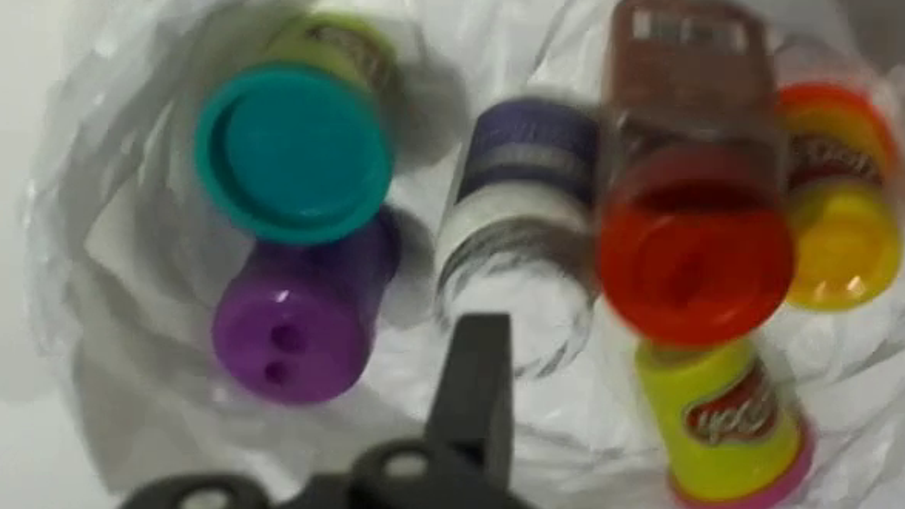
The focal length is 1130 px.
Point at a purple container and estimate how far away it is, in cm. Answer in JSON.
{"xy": [302, 296], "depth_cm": 31.3}
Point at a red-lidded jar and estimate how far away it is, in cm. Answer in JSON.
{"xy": [694, 239], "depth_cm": 24.4}
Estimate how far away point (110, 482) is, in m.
0.297
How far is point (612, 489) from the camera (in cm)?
39.4
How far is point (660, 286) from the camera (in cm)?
24.8
